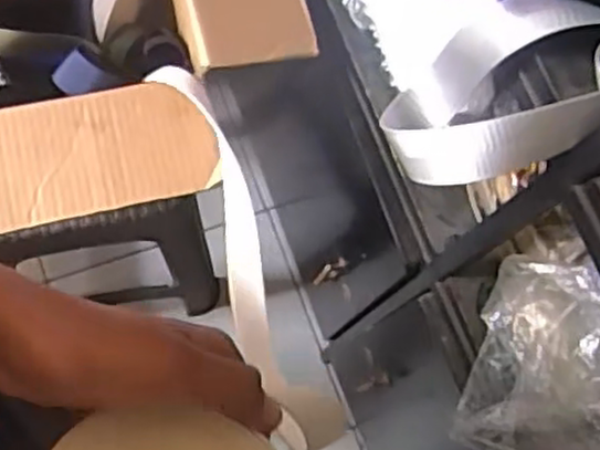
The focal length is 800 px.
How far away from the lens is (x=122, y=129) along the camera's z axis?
26.66 inches

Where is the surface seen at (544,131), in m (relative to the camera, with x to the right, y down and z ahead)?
(0.134, -0.052, 0.456)

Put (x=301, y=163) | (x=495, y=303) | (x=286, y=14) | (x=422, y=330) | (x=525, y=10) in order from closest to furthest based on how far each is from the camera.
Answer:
(x=525, y=10)
(x=495, y=303)
(x=286, y=14)
(x=422, y=330)
(x=301, y=163)

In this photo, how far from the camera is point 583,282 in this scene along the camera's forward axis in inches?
21.19

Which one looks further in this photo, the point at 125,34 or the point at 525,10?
the point at 125,34

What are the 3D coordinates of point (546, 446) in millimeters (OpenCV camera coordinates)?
(179, 161, 595)

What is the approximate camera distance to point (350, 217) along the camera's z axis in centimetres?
131.1

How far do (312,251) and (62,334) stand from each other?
105.6 centimetres

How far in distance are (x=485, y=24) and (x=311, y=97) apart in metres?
0.856

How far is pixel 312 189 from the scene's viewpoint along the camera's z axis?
1351 millimetres

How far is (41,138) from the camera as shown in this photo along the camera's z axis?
671 mm

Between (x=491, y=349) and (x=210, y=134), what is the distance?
0.964 ft

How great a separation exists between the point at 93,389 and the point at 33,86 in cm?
51.2

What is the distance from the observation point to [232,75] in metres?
1.396

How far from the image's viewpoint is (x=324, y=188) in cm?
134.1

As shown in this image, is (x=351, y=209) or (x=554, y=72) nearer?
(x=554, y=72)

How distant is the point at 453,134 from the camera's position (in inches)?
19.13

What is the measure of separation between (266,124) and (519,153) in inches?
37.26

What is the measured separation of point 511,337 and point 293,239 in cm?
73.4

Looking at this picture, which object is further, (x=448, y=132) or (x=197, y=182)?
(x=197, y=182)

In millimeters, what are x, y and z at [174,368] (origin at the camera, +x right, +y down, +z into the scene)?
(-46, 53, 288)

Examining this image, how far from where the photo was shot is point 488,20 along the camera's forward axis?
1.623ft

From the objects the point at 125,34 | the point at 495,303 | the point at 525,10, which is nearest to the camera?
the point at 525,10
